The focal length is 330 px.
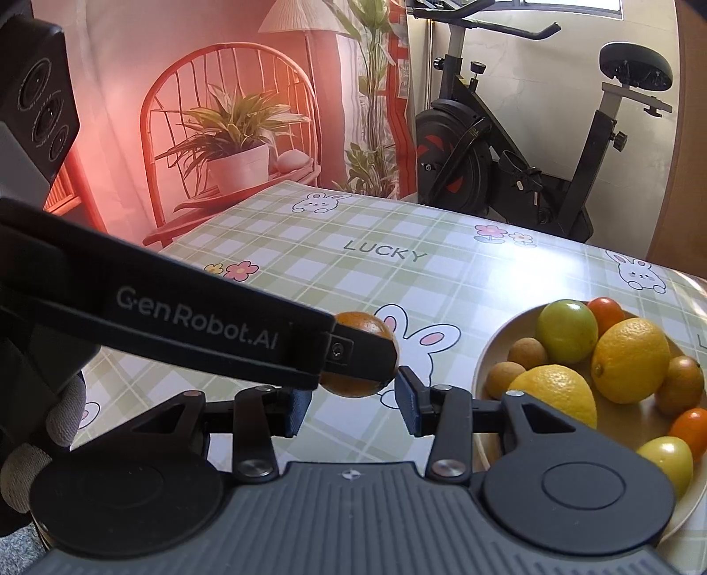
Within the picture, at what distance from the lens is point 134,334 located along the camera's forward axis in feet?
0.156

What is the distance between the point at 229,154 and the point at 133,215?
0.229 meters

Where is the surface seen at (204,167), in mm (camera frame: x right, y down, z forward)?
(-296, -249, 582)

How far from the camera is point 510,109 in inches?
41.26

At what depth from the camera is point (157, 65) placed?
42.1 centimetres

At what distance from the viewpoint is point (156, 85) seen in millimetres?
441

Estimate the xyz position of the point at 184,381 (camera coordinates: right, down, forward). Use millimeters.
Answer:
(-132, 70, 230)

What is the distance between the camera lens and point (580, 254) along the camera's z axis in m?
0.312

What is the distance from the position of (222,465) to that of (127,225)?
1.809ft

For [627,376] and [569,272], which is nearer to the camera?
[627,376]

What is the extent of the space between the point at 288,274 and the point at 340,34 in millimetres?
698

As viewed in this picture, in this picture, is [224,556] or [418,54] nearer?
[224,556]

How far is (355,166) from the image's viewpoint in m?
0.894

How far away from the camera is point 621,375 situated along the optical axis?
13.9 cm

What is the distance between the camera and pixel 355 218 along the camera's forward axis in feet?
1.388

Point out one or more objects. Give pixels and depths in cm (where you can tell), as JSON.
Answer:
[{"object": "potted plant", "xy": [230, 150], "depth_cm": 59.5}, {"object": "bowl", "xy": [484, 354], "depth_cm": 19.0}, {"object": "orange", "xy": [353, 389]}]

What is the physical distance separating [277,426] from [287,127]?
2.298 ft

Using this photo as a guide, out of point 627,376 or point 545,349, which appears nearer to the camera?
point 627,376
